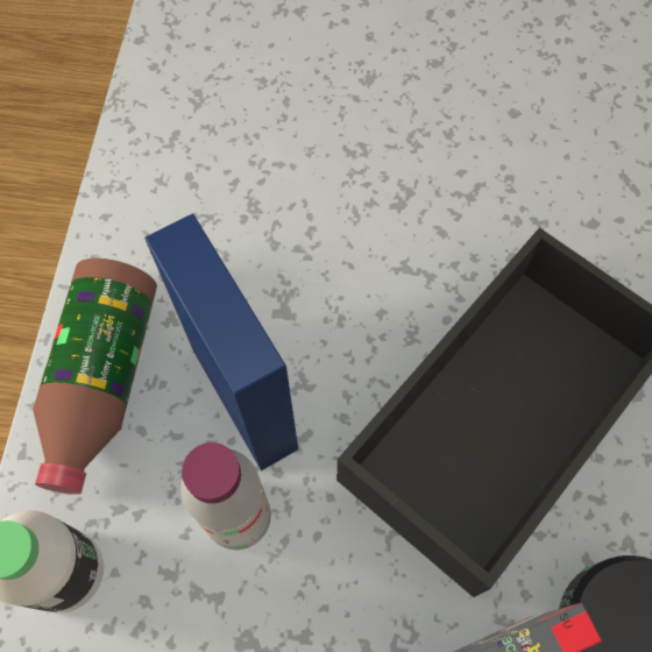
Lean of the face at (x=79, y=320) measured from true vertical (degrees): 77°
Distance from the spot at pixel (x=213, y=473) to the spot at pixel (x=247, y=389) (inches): 2.0 inches
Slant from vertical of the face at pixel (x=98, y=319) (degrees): 78°
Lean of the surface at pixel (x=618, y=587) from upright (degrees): 90°
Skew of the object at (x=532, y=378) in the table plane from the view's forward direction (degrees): 42°
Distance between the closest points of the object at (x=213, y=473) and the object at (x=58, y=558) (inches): 2.8 inches
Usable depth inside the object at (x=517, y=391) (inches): 2.2 inches
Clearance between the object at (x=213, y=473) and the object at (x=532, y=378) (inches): 1.9 inches
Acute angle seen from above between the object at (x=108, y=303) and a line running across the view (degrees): 82°
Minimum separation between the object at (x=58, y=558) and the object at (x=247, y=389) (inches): 4.7 inches
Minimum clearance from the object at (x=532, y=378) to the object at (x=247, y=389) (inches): 1.3 inches
